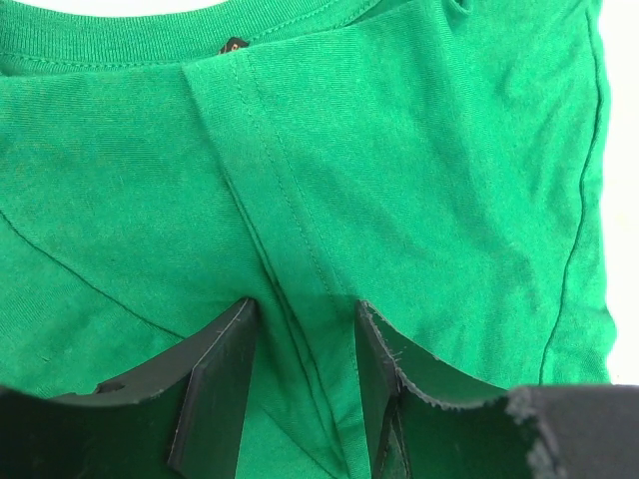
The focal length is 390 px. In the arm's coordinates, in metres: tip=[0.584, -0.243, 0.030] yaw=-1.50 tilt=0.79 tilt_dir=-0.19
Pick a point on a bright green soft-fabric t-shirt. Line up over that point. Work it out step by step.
Bright green soft-fabric t-shirt: pixel (393, 154)
Where the gripper would land: (303, 306)
Offset right in the picture ~ 0.036 m
Offset up in the picture ~ 0.059 m
Picture right, in the arm's axes = (cos(yaw), sin(yaw)) = (cos(-1.50), sin(-1.50)) = (0.071, -0.997)
Picture up, in the arm's axes = (-sin(yaw), cos(yaw)) = (0.997, 0.071)
Move = offset right * picture right + offset up * picture up = 0.036 * (0.071, -0.997) + 0.059 * (0.997, 0.071) = (0.061, -0.032) m
New position = tip + move = (0.584, -0.243) + (0.061, -0.032) = (0.645, -0.275) m
Distance to move = sqrt(0.061**2 + (-0.032)**2) = 0.069 m
Lined up before moving (within 0.02 m)? 0.069 >= 0.02, so no
